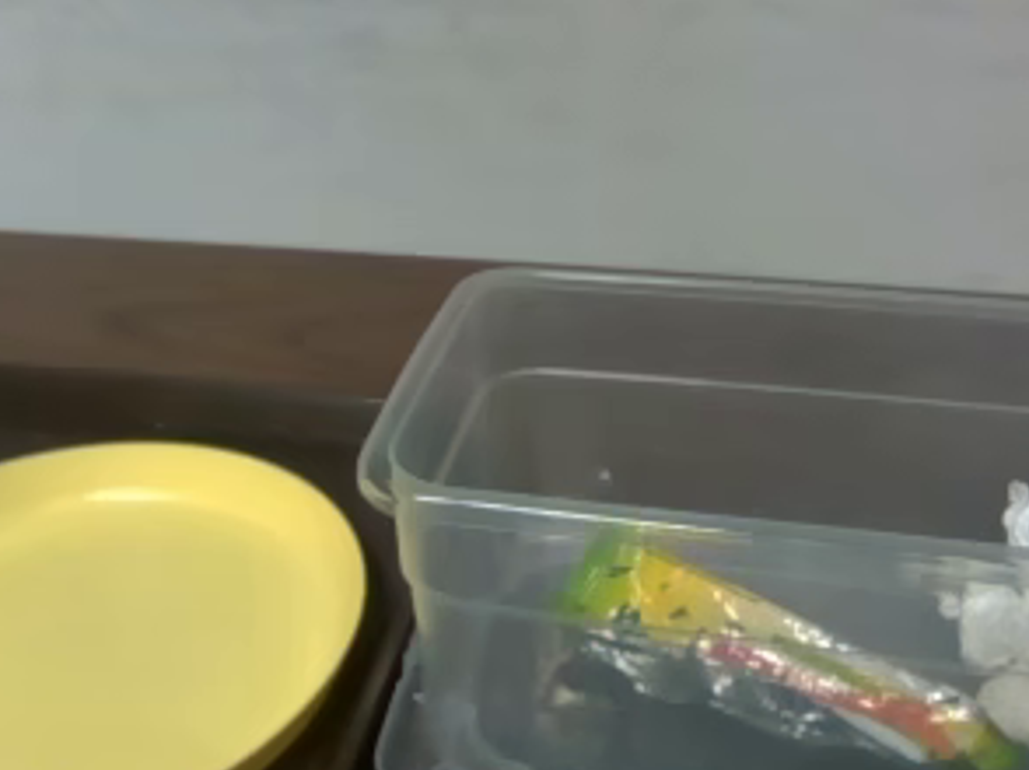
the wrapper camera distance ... 27.7 cm
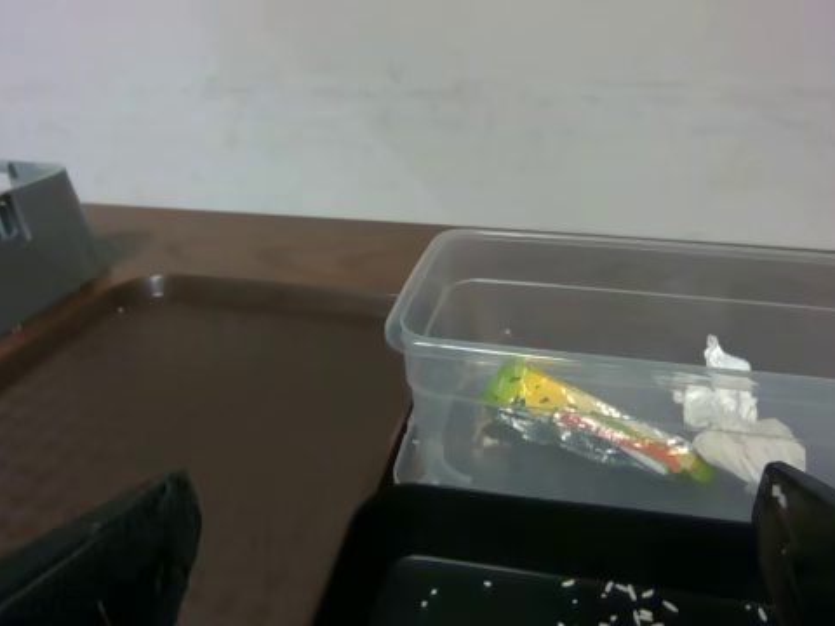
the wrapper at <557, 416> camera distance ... 28.2 cm
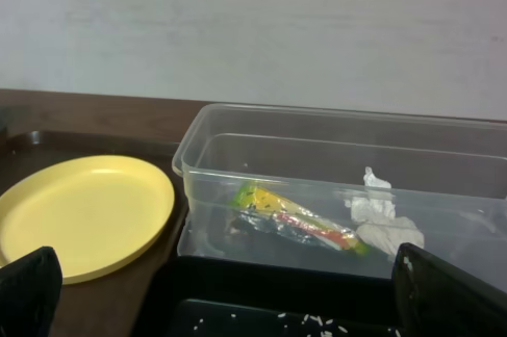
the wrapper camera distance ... 27.7 cm
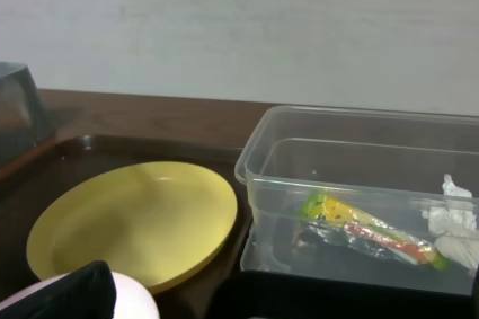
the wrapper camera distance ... 28.1 cm
